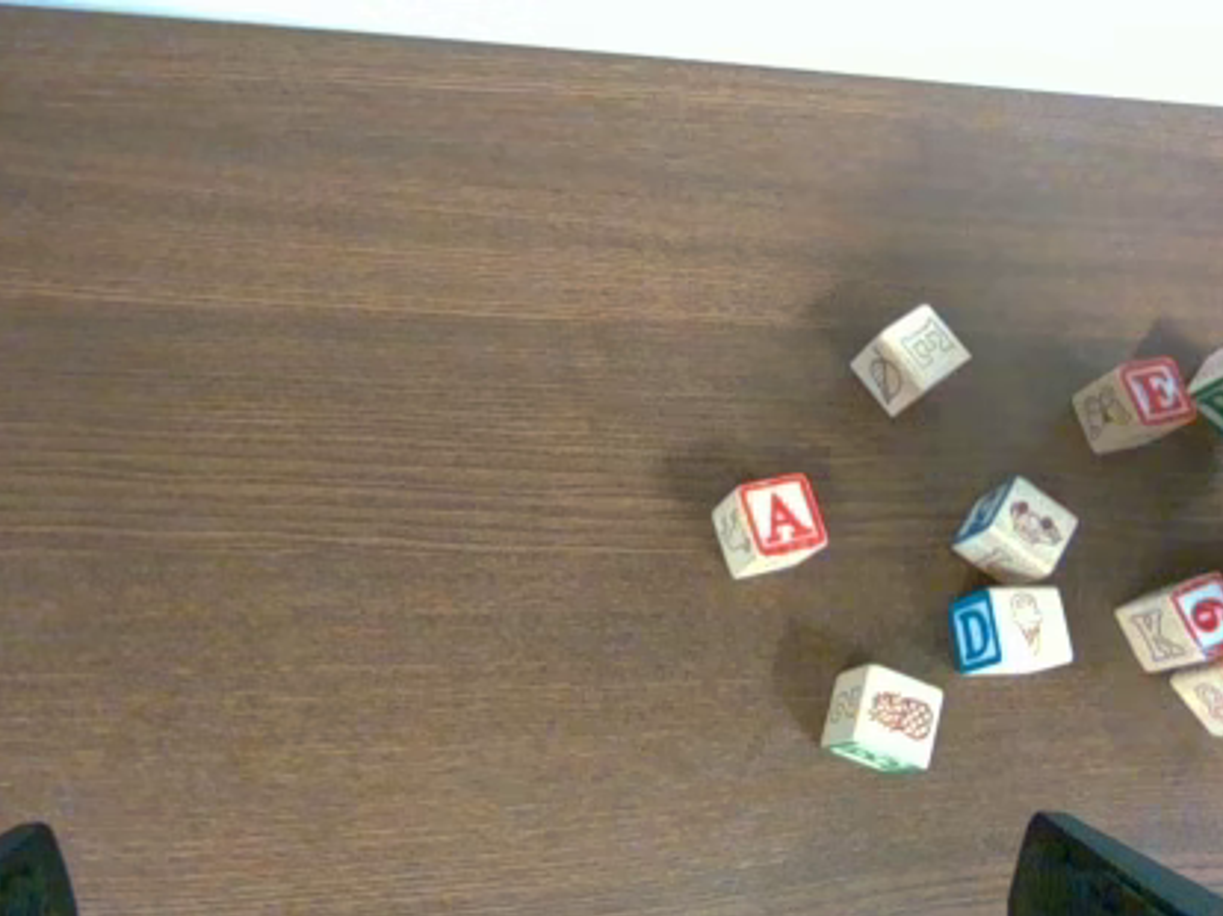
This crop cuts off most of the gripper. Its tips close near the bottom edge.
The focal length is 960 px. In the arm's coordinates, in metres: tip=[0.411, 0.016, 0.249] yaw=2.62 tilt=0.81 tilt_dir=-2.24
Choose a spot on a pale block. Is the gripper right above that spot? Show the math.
Pale block: pixel (884, 707)
Where the gripper would land: (434, 872)
Error right in the image ≈ 0.161 m
Error up in the image ≈ 0.058 m
Image right, in the arm's axes = (cos(yaw), sin(yaw)) = (cos(2.62), sin(2.62)) = (-0.867, 0.498)
Image up, in the arm's axes = (-sin(yaw), cos(yaw)) = (-0.498, -0.867)
Move = error right × image right + error up × image up = 0.161 × (-0.867, 0.498) + 0.058 × (-0.498, -0.867) = (-0.168, 0.030) m
Goal = tip + move = (0.411, 0.016) + (-0.168, 0.030) = (0.243, 0.046) m
Distance to move = √((-0.168)² + 0.030²) = 0.171 m
Lined up (within 0.02 m)? 0.171 ≥ 0.02, so no
